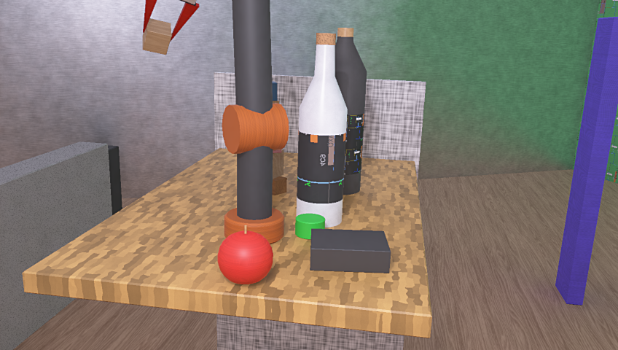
depth of the surface at (382, 94) relative to the bottle seen at (322, 139), how much more
I need it in centimetres.
49.0
Check: the block seen at (157, 36) nearer than 90 cm to camera?
No
What's the front-to-back distance from the cylinder seen at (308, 224) to the surface at (433, 328), relative to the camera? I need it in centimetres.
105.3
Given the surface at (417, 152) and the box seen at (349, 251), return the one farther from the camera.
surface at (417, 152)
As seen in the photo, which lies farther from the camera: the surface at (305, 163) or the surface at (576, 245)?
surface at (576, 245)
In this picture, how far from the camera is the surface at (288, 106)? I need it in centimetres.
137.5
Estimate how far the bottle seen at (322, 139) lies from the box seen at (349, 251) in the physical scene. I need it in centimetres.
20.3
